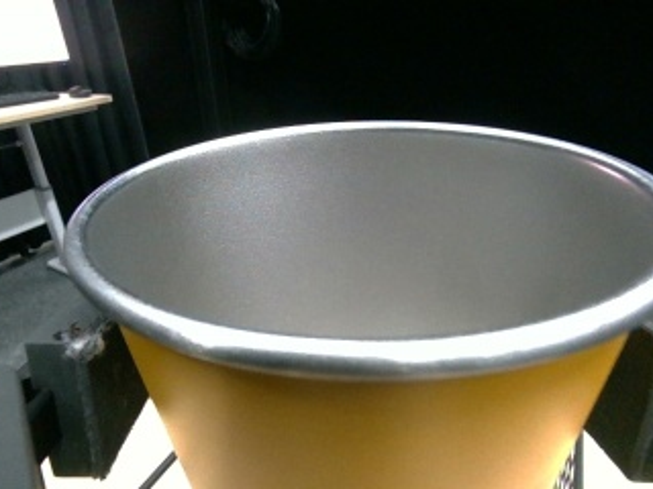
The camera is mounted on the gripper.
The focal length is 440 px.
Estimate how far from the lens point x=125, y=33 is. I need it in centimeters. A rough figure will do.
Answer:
116 cm
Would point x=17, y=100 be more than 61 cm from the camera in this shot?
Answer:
yes
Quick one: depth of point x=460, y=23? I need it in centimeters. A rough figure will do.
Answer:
106 cm
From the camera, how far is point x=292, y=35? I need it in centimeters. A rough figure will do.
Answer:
133 cm
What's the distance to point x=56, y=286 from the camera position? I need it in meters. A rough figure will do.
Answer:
1.77 m
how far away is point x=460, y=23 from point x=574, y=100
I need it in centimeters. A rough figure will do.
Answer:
32 cm
